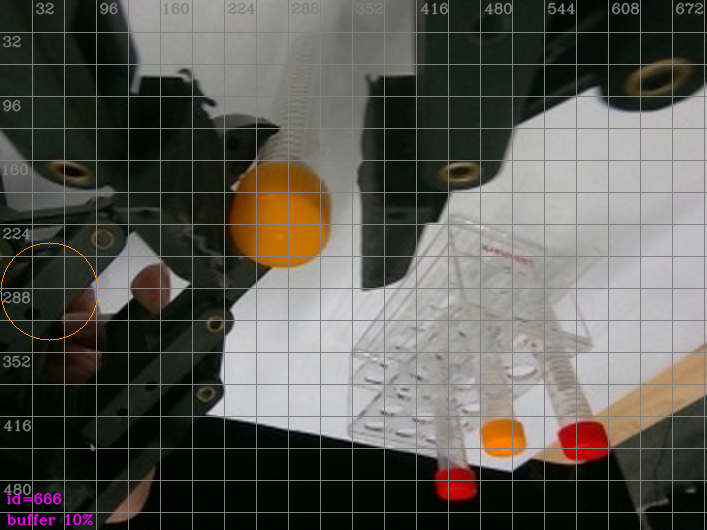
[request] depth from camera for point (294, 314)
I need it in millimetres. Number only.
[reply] 359
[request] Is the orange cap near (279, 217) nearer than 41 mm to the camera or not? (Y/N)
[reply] N
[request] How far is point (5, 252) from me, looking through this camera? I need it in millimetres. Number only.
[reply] 101
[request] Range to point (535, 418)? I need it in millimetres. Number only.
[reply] 462
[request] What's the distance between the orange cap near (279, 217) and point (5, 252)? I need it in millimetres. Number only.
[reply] 61
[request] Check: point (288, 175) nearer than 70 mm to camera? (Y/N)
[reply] N
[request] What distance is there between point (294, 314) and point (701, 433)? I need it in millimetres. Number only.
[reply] 2008
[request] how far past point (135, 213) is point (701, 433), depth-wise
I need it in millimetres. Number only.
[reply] 1702
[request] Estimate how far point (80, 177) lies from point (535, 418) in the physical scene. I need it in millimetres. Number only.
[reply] 477
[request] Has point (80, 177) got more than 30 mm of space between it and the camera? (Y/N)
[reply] Y
